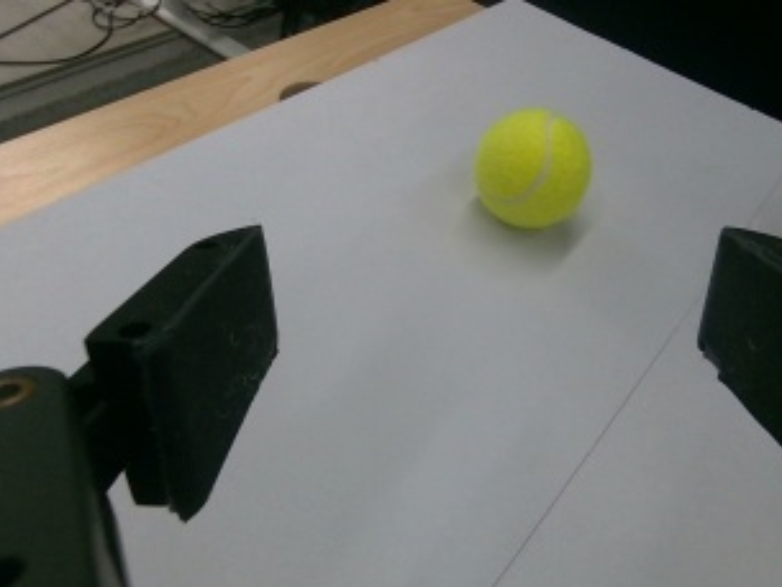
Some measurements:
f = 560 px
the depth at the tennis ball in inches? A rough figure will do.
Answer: 12 in
